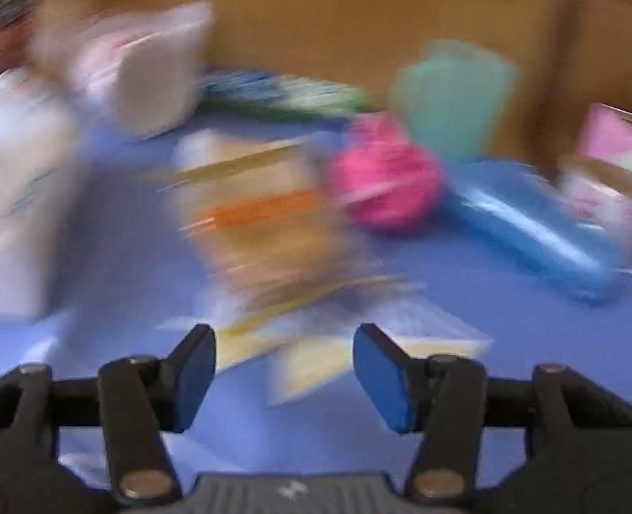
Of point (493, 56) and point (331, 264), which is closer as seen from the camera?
point (331, 264)

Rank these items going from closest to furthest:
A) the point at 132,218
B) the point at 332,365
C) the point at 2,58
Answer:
1. the point at 332,365
2. the point at 132,218
3. the point at 2,58

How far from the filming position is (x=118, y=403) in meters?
0.080

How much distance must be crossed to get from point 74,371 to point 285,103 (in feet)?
1.056

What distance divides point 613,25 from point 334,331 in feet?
1.514

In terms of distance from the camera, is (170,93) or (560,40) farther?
(560,40)

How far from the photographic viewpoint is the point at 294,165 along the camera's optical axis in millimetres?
271

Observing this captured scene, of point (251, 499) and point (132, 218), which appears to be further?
point (132, 218)

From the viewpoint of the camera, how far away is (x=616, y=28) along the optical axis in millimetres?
418

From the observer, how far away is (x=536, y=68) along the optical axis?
0.464 m

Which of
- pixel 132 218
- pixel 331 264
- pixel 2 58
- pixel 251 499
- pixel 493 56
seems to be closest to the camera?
pixel 251 499

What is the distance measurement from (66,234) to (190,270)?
7.0 centimetres

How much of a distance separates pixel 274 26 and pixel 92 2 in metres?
0.203

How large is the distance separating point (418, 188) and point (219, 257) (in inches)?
4.96

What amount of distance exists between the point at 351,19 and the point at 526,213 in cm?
28.9

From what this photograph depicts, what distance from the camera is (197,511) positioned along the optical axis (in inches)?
2.23

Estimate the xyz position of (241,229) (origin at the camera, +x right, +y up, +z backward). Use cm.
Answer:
(-3.2, 1.2, -21.0)

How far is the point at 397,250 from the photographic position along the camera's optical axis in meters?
0.276

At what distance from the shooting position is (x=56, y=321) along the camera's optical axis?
0.588 feet

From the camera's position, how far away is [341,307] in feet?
0.738

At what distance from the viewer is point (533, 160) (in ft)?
1.605

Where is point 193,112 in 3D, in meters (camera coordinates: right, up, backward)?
(-0.107, 0.126, -0.414)

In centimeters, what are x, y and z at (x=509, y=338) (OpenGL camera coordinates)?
(9.4, -4.1, -22.8)
